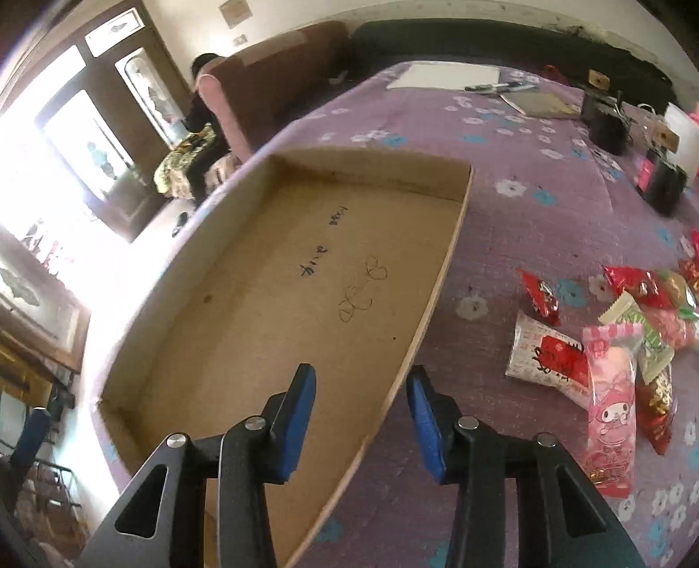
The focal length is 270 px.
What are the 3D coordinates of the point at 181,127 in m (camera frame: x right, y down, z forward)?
(-1.832, -1.734, 2.212)

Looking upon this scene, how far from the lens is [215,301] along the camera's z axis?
8.22 inches

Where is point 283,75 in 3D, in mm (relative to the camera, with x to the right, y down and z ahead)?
(-334, -1031, 1033)

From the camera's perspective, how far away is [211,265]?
234 mm

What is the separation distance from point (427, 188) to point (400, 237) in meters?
0.048

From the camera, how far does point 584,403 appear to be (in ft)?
0.315

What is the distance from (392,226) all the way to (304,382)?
0.137m

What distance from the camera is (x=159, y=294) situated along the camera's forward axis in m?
0.197

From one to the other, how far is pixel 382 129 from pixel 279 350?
27.4 centimetres

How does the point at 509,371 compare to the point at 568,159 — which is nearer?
the point at 509,371

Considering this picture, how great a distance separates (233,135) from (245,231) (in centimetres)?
120.0

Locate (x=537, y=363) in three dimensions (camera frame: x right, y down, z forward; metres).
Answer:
(0.096, 0.039, 0.111)

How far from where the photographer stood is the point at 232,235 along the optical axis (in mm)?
247

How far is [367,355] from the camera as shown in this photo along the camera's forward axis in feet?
0.497

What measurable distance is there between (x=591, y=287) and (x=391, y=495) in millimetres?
182

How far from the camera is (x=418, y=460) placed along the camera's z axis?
0.115 meters

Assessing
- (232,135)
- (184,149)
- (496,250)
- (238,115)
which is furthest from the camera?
(184,149)

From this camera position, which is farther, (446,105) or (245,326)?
(446,105)

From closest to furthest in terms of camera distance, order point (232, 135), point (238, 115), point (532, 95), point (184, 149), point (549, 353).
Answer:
point (549, 353)
point (532, 95)
point (238, 115)
point (232, 135)
point (184, 149)

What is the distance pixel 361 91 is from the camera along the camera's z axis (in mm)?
399

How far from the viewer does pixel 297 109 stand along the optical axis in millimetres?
1111

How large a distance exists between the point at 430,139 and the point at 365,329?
0.734 ft

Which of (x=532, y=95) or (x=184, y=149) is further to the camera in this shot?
(x=184, y=149)
